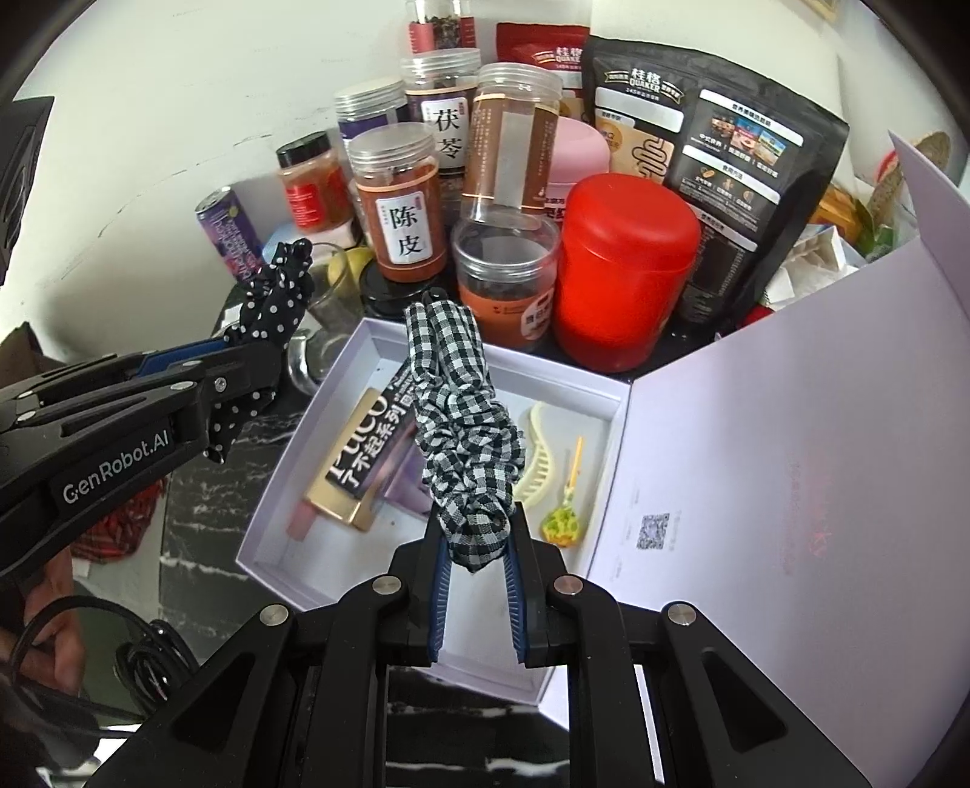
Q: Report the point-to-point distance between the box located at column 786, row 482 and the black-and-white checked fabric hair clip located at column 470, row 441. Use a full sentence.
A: The distance separating the box located at column 786, row 482 and the black-and-white checked fabric hair clip located at column 470, row 441 is roughly 12.6 cm.
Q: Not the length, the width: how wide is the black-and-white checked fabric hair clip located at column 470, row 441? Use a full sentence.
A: A grasp on the black-and-white checked fabric hair clip located at column 470, row 441 requires a jaw opening of about 3.1 cm.
